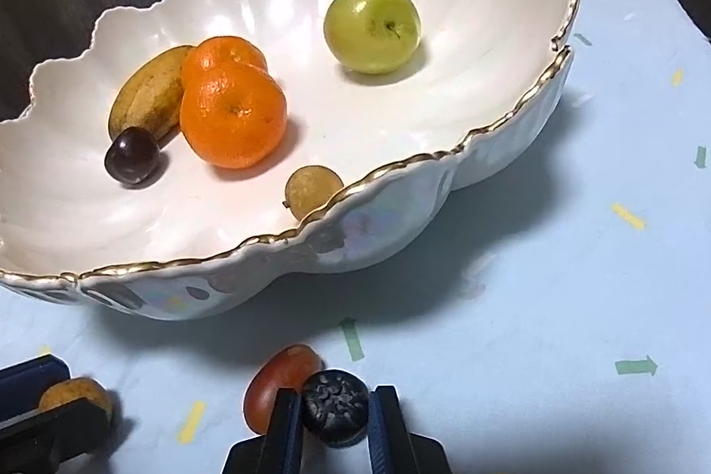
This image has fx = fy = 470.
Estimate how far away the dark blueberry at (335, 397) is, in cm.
13.4
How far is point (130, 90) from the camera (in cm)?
22.4
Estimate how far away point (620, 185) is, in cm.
15.5
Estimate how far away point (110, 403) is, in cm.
14.7
